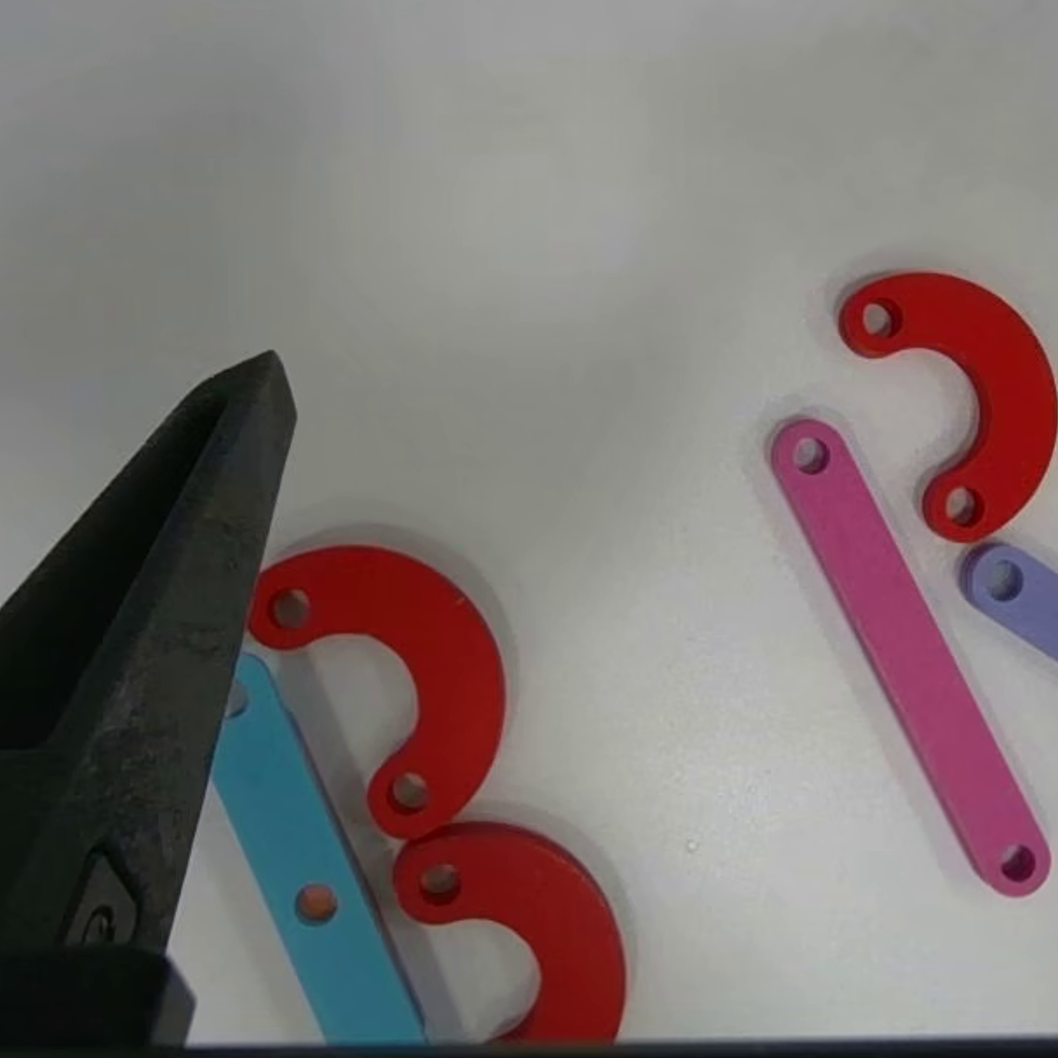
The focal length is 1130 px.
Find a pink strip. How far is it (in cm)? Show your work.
Location: (825, 488)
Edge pixels: (791, 421), (1029, 892)
Apparent size = √((1029 − 791)² + (892 − 421)²) = 528 px
True size ≈ 13.3 cm
Distance from the camera = focal length × true size / apparent size = 1130 × 13.3 / 528 = 28.5 cm
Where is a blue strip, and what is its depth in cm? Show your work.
Location: (261, 766)
Edge pixels: (259, 880), (343, 844)
Apparent size = √((343 − 259)² + (880 − 844)²) = 91 px
True size ≈ 2.0 cm
Distance from the camera = focal length × true size / apparent size = 1130 × 2.0 / 91 = 24.8 cm
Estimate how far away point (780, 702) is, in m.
0.28
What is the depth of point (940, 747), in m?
0.28
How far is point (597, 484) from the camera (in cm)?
27.2
